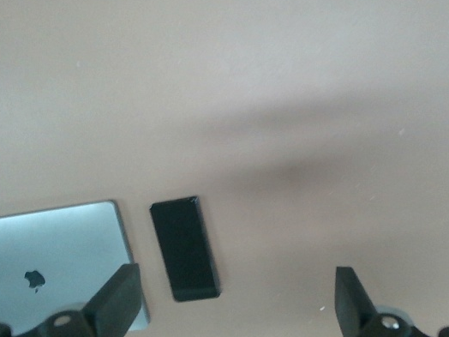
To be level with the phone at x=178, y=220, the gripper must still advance 30.7 cm.
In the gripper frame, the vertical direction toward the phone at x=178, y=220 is down.
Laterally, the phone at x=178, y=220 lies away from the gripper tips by 10.8 cm to the left.
